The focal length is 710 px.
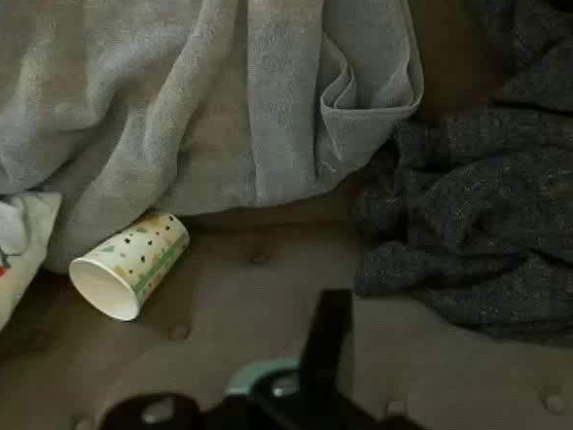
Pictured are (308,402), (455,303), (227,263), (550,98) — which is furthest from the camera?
(227,263)

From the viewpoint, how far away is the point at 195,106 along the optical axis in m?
0.760

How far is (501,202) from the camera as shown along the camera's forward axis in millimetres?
677

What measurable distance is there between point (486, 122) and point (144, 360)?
43.2 centimetres

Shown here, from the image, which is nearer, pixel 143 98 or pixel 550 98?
pixel 550 98

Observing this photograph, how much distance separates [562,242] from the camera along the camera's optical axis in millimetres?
663

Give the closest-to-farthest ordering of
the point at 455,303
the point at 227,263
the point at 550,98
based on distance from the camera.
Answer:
the point at 550,98 < the point at 455,303 < the point at 227,263

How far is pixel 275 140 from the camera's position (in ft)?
2.497

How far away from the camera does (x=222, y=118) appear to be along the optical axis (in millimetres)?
776

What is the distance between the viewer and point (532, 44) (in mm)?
658

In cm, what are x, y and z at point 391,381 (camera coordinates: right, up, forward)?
(10.6, -16.8, 71.0)

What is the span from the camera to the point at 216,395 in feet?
2.418

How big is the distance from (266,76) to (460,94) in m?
0.201

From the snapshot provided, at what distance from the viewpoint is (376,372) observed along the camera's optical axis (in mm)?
720

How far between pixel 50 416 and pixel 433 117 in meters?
0.492

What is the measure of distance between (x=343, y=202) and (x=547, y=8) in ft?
1.079

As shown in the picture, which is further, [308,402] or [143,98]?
[143,98]

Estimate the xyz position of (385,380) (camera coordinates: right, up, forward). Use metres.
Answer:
(0.100, -0.168, 0.712)

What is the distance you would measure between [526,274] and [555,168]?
0.364 feet

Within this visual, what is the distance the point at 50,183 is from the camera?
824mm

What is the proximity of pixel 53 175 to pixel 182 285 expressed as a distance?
0.179 m

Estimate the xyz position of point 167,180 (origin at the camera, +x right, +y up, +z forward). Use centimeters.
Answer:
(-12.5, 3.7, 81.2)

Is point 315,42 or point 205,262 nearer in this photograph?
point 315,42
